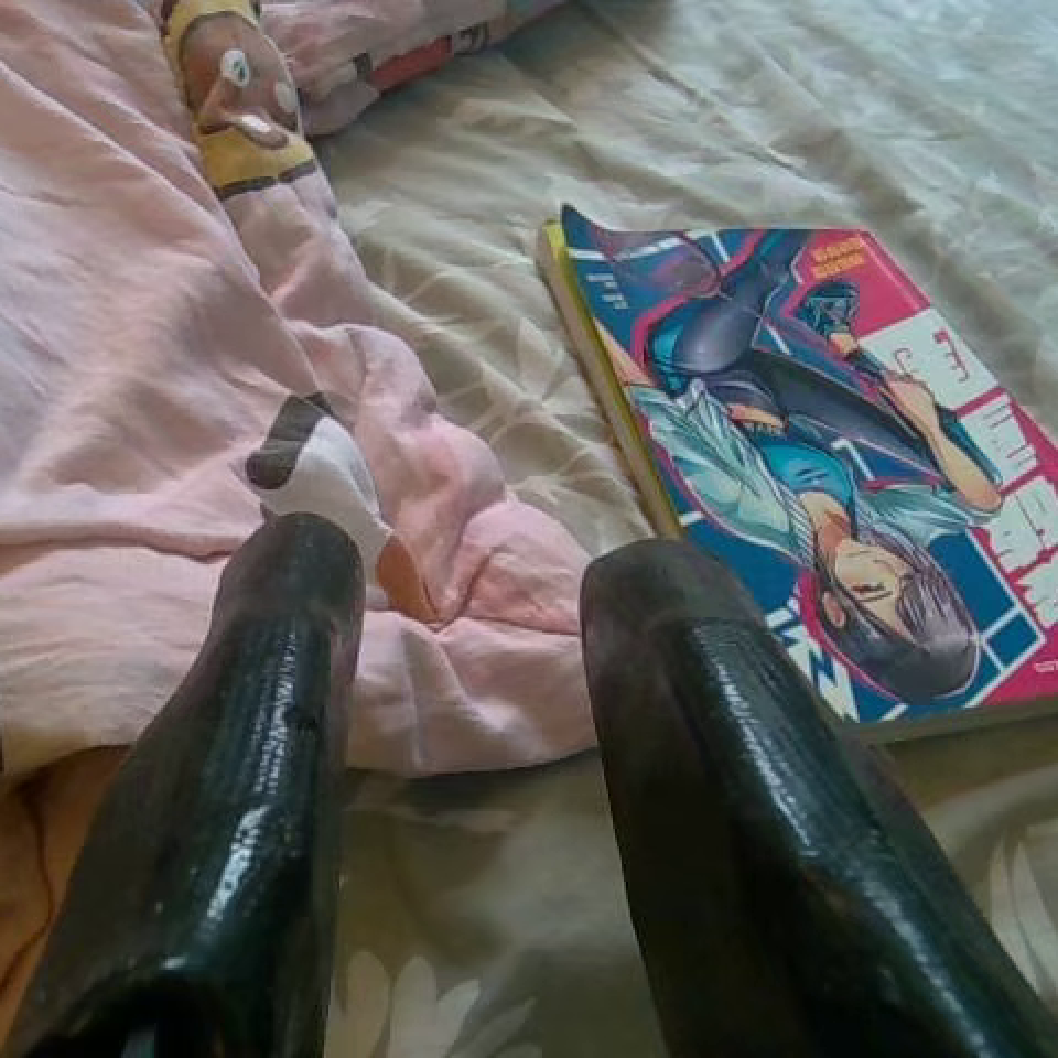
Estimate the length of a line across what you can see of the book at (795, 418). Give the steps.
Real size ≈ 20.2 cm
Opposite edges: (635, 232), (1046, 709)
Size in the image = √((1046 − 635)² + (709 − 232)²) = 630 px
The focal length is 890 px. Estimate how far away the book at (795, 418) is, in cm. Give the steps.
Distance from the camera = focal length × real size / size in the image = 890 × 20.2 / 630 = 28.5 cm
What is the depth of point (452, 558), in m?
0.217
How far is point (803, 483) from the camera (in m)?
0.257
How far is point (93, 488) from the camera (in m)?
0.175
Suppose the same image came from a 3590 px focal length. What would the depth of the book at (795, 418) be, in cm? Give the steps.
Distance from the camera = focal length × real size / size in the image = 3590 × 20.2 / 630 = 115.1 cm
